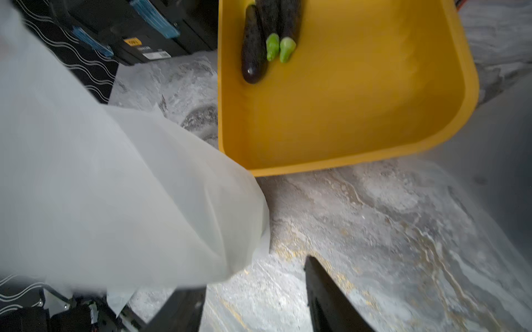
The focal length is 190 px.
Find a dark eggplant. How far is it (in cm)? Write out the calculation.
Pixel: (253, 46)
Edges: (243, 44), (265, 43)
Apparent span = √((265 - 243)² + (44 - 43)²) = 22 px
Actual span ≈ 3.6 cm
Depth = focal length · actual span / apparent span = 190 · 3.6 / 22 = 31.1 cm
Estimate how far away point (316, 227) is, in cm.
24.1
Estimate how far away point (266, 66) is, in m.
0.32
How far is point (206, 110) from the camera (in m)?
0.37
